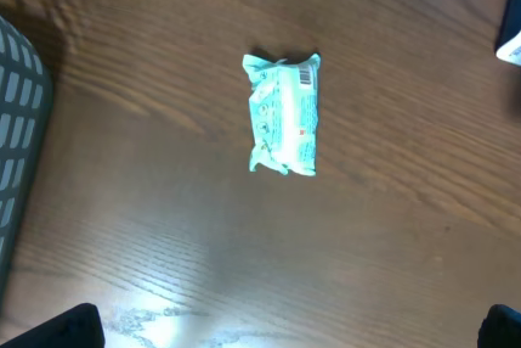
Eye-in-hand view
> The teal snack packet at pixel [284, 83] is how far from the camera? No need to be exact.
About 38 cm.
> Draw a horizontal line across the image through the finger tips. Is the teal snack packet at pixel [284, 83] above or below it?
Above.
